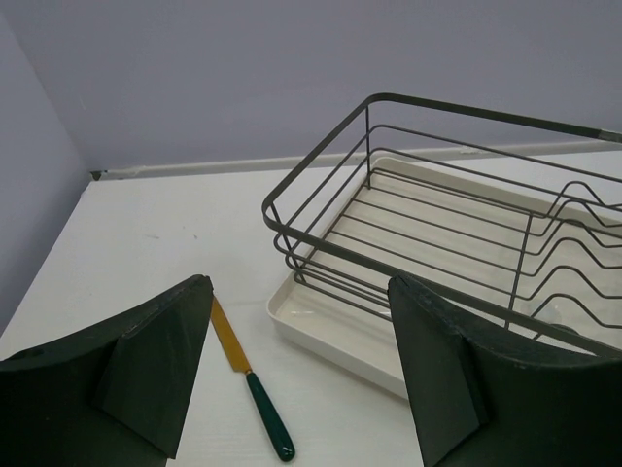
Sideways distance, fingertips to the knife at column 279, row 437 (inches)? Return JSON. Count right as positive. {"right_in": -0.9}
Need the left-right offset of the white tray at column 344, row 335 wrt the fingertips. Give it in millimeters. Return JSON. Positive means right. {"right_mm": 35}
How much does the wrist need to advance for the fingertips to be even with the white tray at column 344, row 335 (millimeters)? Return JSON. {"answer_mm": 71}
